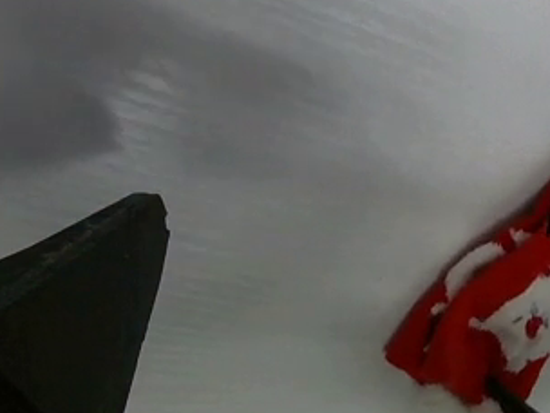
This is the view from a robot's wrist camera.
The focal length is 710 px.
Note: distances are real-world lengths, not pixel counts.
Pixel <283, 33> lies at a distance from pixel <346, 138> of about 3.8 cm.
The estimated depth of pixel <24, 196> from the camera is 16.8 cm.
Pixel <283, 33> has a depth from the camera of 17.0 cm.
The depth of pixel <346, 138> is 19.4 cm.
